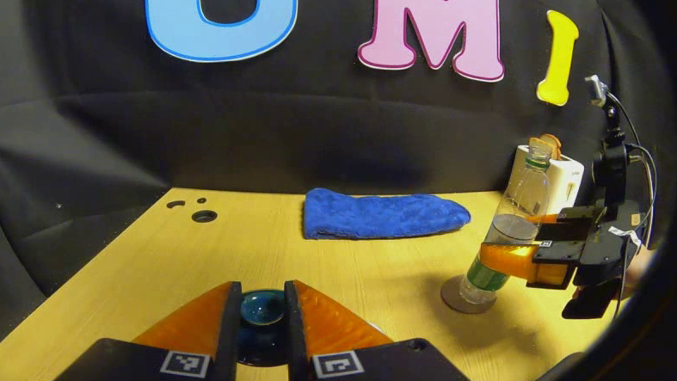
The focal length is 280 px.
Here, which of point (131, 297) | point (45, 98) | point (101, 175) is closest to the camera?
point (131, 297)

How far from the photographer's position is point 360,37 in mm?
461

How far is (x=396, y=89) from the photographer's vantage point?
537 millimetres

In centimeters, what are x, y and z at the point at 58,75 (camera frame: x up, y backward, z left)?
(28.1, -32.3, 60.2)

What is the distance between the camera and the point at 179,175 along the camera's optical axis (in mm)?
620

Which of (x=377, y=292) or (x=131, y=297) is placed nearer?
(x=131, y=297)

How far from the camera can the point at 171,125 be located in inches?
19.96

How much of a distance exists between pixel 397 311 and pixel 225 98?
52.8cm

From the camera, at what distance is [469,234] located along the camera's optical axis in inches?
22.69

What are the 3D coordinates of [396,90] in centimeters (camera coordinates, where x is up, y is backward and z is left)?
(22.6, -54.0, -13.2)

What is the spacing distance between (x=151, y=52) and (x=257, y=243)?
18.87 inches

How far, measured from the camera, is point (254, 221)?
581 millimetres

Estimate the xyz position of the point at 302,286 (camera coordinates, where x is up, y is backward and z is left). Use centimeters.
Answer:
(-5.8, -14.0, 1.6)

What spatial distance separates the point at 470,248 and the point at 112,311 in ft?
2.073

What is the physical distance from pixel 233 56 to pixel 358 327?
0.511 metres

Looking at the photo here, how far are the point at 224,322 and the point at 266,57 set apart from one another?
499mm

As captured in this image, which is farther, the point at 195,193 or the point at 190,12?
the point at 195,193

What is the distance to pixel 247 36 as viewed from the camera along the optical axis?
1.352 feet

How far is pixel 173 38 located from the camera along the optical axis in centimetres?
37.1

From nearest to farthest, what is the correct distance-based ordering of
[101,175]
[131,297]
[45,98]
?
[131,297], [45,98], [101,175]

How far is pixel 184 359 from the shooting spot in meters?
0.062

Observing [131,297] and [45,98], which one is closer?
[131,297]

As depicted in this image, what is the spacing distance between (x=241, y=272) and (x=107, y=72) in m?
0.531
